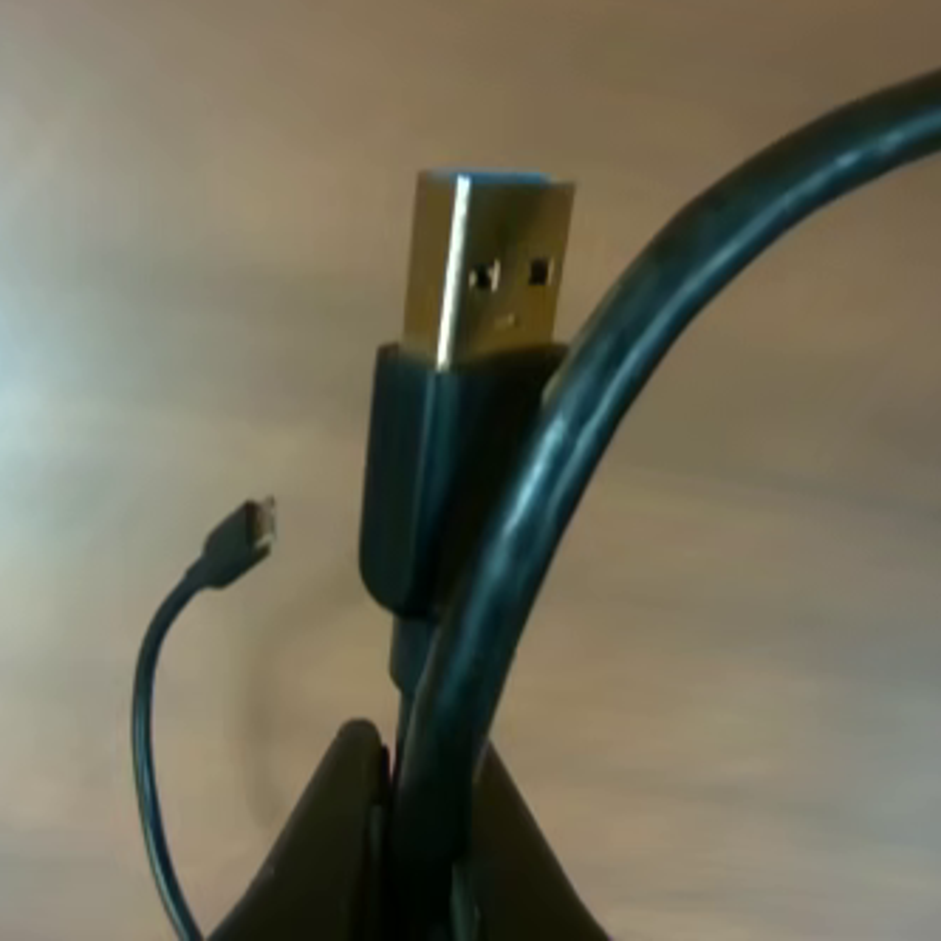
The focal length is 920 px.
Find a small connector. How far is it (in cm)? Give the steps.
Position in the image: (493, 216)
Opposite edges: (478, 358), (497, 172)
Size in the image = sqrt((497 - 478)^2 + (358 - 172)^2) = 187 px
Physical size: about 1.6 cm
Distance = focal length * physical size / size in the image = 920 * 1.6 / 187 = 7.9 cm
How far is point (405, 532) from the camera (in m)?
0.083
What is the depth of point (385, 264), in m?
0.316
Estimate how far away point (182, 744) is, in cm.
30.4
